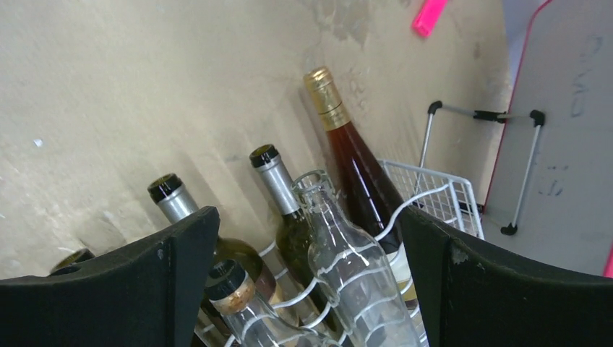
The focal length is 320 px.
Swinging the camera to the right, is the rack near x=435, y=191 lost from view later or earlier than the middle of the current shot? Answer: later
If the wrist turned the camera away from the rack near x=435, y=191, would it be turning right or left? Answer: left
